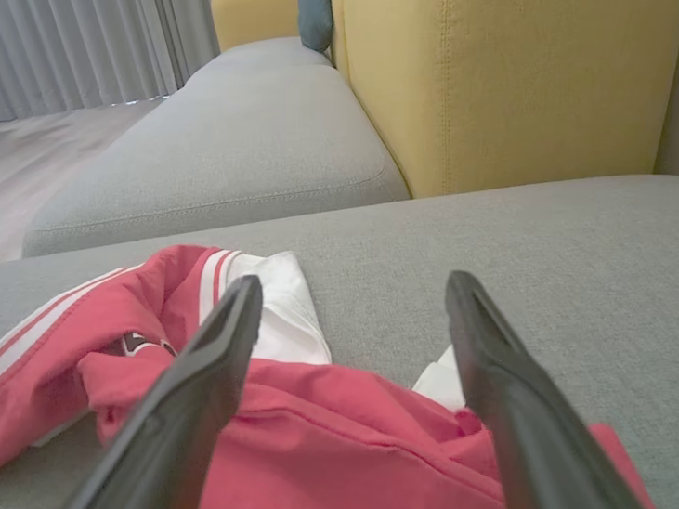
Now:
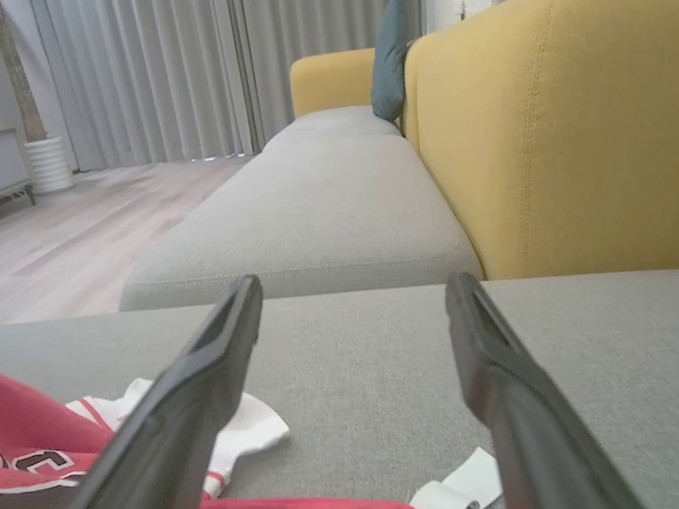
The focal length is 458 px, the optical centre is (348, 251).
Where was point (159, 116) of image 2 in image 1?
[69, 57]
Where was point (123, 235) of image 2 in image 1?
[38, 188]
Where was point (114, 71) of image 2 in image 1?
[11, 6]
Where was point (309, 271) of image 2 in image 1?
[228, 205]
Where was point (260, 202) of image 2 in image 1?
[174, 136]
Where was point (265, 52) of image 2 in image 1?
out of view
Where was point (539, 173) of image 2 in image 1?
[458, 84]
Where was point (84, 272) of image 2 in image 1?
out of view
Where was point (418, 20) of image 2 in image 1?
out of view
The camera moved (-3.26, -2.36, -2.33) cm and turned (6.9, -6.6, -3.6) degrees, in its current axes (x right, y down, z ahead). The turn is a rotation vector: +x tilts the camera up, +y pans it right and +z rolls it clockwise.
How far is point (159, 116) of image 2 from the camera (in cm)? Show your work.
Same point in image 1: (69, 57)
Lens distortion: small
With the camera's turn undone = (69, 57) rotated by (-6.9, 6.6, 3.6) degrees = (156, 114)
Disparity in x = 156 - 159 = -3 px, too small to triangulate
Depth by eye ~ 375.2 cm
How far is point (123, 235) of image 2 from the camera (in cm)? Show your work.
Same point in image 1: (38, 188)
Lens distortion: small
With the camera's turn undone = (38, 188) rotated by (-6.9, 6.6, 3.6) degrees = (115, 230)
Disparity in x = 115 - 123 = -8 px, too small to triangulate
Depth by eye ~ 205.6 cm
